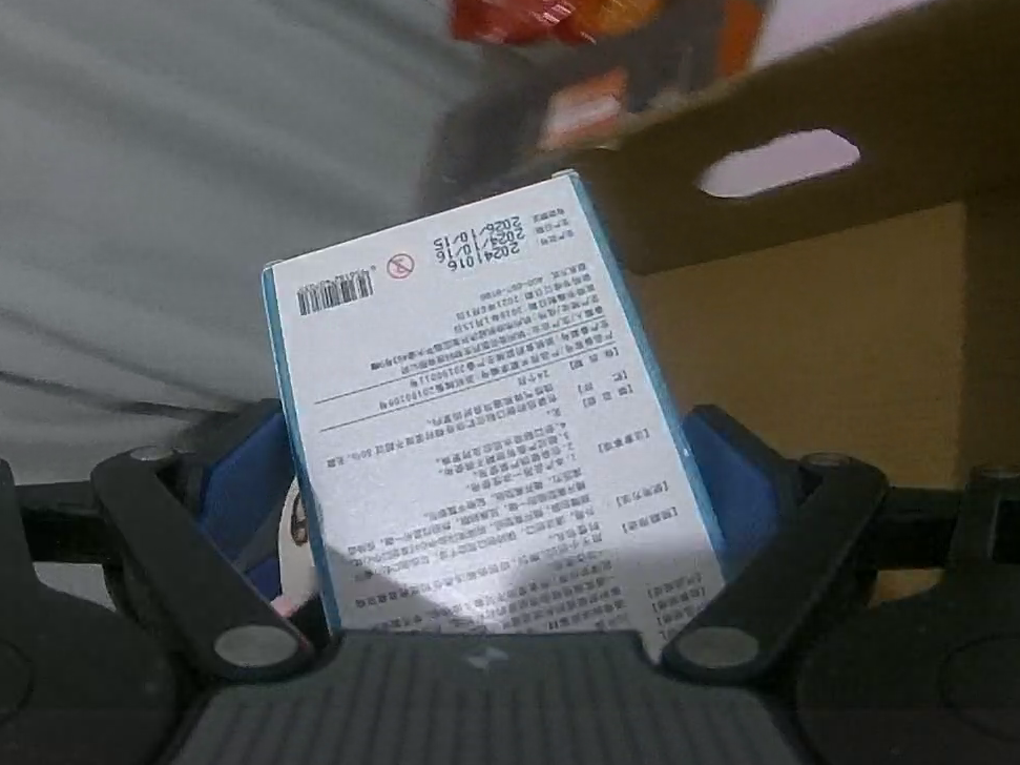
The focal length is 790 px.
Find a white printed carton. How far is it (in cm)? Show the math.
Pixel: (477, 422)
Endpoints: (307, 507), (670, 393)
Size in the image = √((670 - 307)² + (507 - 393)²) = 380 px
Real size ≈ 6.1 cm
Distance = focal length × real size / size in the image = 790 × 6.1 / 380 = 12.7 cm
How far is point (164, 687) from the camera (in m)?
0.051
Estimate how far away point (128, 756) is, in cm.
4.3
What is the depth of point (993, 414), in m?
0.268
